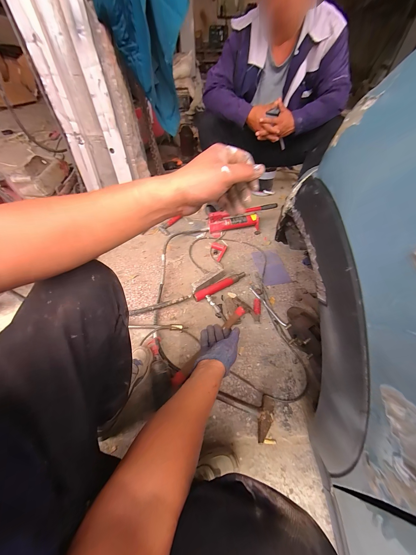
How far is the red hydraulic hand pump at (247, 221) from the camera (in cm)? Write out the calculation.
Edges: (208, 216), (277, 207)
Actual size ≈ 39.3 cm
Size in the image = √((277 - 208)² + (216 - 207)²) = 70 px
Focal length ≈ 210 px
Distance = focal length · actual size / size in the image = 210 · 39.3 / 70 = 117.9 cm
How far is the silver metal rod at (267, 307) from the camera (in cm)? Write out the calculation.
Edges: (250, 286), (287, 328)
Actual size ≈ 23.6 cm
Size in the image = √((287 - 250)² + (328 - 286)²) = 56 px
Distance = focal length · actual size / size in the image = 210 · 23.6 / 56 = 88.5 cm
